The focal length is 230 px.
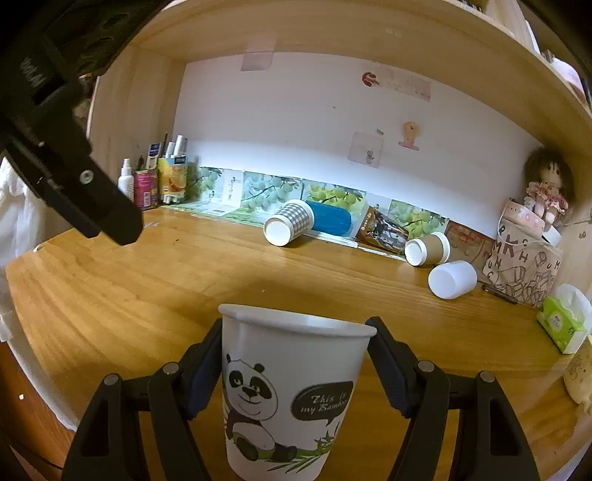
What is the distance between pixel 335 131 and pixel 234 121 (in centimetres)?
25.8

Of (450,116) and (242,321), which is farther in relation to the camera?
(450,116)

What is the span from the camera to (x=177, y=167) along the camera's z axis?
1.607ft

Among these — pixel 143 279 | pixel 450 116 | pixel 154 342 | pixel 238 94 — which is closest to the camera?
pixel 154 342

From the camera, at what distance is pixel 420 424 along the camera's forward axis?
0.148ft

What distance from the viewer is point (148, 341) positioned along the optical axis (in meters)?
0.16

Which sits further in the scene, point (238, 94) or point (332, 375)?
point (238, 94)

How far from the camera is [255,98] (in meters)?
0.46

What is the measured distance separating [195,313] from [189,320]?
0.01 m

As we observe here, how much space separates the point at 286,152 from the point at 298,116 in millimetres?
96

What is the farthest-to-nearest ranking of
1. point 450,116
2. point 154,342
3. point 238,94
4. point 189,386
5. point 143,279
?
point 238,94, point 450,116, point 143,279, point 154,342, point 189,386

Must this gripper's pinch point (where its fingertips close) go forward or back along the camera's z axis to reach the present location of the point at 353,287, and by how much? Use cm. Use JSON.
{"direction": "forward", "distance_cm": 17.8}

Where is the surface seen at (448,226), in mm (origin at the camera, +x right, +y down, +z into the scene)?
(364, -84, 470)

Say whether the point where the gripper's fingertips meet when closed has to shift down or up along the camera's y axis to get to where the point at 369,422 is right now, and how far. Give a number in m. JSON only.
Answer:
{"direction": "down", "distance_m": 0.082}

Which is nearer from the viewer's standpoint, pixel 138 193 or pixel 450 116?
pixel 450 116

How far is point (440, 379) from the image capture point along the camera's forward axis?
61mm

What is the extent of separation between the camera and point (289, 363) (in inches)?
2.68

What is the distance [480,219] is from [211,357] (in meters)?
0.63

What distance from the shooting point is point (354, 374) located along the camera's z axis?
3.12 inches

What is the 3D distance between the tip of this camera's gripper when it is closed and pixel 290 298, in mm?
133

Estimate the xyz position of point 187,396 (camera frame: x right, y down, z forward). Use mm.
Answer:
(-38, 46, 61)

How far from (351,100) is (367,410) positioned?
21.82 inches

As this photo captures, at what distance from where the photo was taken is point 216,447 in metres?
0.10

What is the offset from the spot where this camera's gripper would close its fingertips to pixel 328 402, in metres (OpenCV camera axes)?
(0.009, 0.015, -0.058)

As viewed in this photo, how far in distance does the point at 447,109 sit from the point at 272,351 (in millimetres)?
599

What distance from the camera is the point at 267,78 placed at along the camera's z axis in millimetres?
428

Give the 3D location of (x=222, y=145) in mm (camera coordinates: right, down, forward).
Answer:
(-201, -301, 522)
